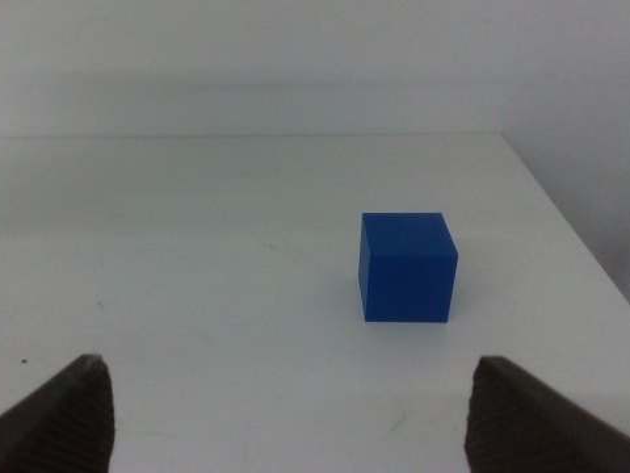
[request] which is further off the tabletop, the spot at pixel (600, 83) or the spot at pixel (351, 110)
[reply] the spot at pixel (600, 83)
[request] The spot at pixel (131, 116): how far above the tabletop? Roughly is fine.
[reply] 21 mm
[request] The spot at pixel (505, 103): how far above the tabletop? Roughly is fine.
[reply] 33 mm
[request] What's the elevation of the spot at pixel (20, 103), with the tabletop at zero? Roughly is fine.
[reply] 34 mm
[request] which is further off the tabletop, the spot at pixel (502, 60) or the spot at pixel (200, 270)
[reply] the spot at pixel (502, 60)
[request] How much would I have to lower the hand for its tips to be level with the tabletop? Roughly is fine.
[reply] 160 mm
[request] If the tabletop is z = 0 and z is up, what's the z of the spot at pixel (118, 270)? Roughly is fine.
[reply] 0 mm
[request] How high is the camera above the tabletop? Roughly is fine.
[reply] 250 mm
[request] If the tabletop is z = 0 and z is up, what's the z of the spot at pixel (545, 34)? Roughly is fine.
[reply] 101 mm
